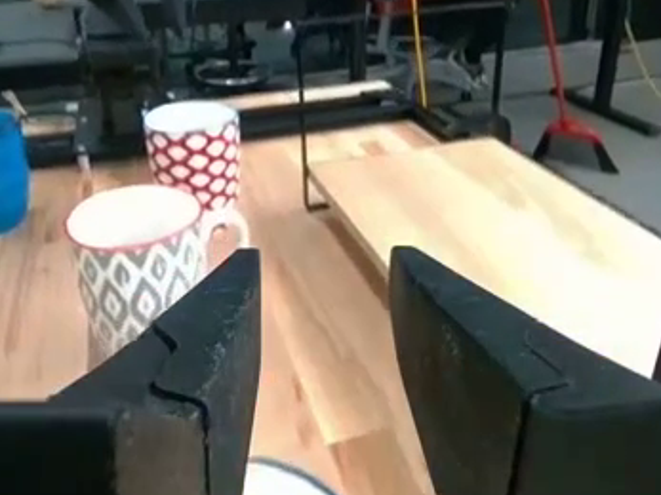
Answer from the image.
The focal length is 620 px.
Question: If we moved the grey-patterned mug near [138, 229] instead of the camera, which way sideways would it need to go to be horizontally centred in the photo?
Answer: Right.

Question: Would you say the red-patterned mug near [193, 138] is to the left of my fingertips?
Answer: Yes.

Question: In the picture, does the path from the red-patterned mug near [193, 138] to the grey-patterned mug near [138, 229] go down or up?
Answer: Down.

